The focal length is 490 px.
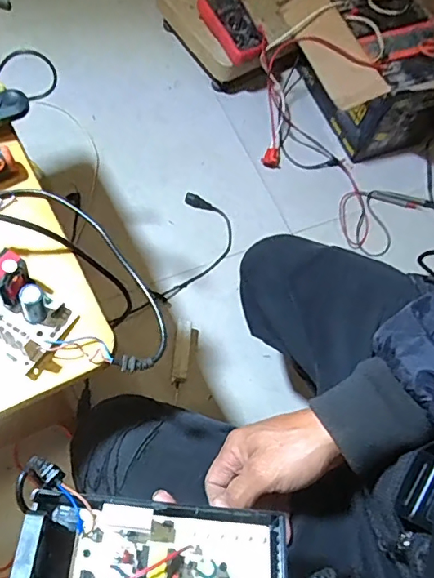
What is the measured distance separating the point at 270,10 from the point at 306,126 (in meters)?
0.27

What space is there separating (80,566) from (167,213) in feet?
2.80

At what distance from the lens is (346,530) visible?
1.467 feet

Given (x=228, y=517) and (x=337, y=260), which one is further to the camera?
(x=337, y=260)

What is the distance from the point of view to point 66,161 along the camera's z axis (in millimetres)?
1095

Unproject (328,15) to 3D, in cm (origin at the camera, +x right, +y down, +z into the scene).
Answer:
(22.3, -55.4, 109.9)

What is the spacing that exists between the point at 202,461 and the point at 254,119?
3.064 ft

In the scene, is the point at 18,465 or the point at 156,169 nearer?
the point at 18,465

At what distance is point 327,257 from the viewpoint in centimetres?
66.2

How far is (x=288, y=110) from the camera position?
1.20 m

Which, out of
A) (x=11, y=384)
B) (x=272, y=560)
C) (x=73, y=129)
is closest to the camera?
(x=272, y=560)

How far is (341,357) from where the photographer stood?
56.0 cm

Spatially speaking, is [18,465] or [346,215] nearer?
[18,465]

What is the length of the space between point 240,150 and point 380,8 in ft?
1.29

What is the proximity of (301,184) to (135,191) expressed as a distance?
0.38m

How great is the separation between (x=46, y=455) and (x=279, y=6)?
1.10 metres

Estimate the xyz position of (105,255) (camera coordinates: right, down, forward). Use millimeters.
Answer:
(-229, -67, 993)

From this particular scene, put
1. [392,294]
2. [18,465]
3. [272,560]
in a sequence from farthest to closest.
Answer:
[18,465], [392,294], [272,560]

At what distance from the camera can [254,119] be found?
119.7 centimetres

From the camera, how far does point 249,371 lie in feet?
3.17

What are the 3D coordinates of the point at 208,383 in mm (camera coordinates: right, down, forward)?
(-18, 189, 957)

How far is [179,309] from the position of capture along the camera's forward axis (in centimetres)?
99.8

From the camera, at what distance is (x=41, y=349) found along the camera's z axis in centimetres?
37.1
